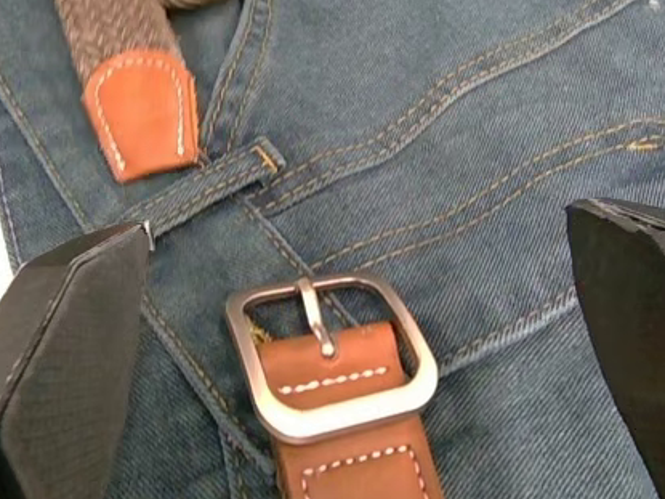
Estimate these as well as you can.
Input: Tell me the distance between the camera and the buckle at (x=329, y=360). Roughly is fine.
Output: About 13 cm
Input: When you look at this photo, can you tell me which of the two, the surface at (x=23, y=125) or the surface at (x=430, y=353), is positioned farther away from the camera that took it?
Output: The surface at (x=23, y=125)
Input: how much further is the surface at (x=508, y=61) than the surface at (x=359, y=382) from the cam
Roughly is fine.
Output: About 7 cm
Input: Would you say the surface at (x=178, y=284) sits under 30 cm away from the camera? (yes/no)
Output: Yes
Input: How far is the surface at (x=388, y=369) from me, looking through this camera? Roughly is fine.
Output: About 13 cm
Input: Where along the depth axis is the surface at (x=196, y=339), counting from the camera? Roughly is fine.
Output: About 15 cm
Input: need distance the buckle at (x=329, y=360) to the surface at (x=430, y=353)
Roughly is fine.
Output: About 2 cm
